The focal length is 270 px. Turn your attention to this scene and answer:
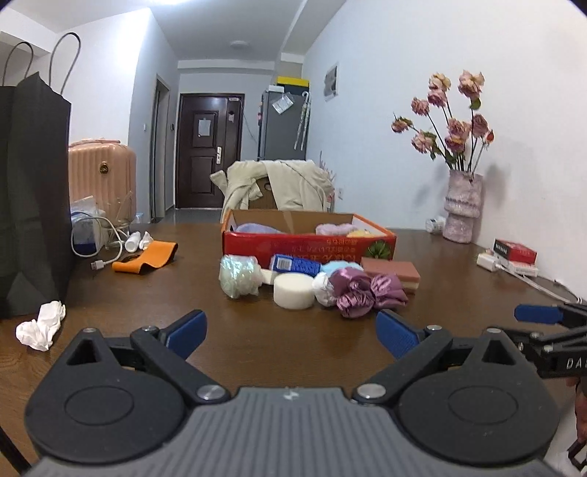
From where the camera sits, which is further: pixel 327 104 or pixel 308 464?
pixel 327 104

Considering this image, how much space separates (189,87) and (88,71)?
236.7 cm

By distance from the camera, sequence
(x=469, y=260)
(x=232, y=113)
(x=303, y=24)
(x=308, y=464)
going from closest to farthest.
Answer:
(x=308, y=464)
(x=469, y=260)
(x=303, y=24)
(x=232, y=113)

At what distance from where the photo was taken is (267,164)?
1308 millimetres

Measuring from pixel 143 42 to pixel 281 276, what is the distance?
3.169 metres

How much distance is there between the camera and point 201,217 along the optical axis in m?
4.073

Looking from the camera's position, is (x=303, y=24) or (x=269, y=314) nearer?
(x=269, y=314)

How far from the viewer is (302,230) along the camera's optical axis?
69.3cm

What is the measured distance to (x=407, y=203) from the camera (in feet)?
4.101

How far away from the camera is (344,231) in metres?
0.650

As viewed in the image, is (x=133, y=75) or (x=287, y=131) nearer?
(x=133, y=75)

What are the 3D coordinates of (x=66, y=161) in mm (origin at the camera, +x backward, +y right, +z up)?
(-384, -447, 164)

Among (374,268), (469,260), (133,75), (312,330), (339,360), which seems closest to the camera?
(339,360)

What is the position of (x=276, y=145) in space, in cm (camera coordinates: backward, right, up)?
(-308.0, -19.3, 116.3)

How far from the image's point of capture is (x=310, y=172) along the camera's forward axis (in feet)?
4.304

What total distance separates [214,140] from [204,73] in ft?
4.223

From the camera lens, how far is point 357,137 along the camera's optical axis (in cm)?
178.4

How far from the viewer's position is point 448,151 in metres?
0.784

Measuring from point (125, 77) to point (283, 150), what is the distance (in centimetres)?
202.1

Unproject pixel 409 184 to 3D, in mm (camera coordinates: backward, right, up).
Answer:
(-1227, 565, 291)

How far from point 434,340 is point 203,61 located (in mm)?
5020

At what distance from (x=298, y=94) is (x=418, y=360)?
3.405 m

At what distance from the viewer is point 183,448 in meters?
0.038
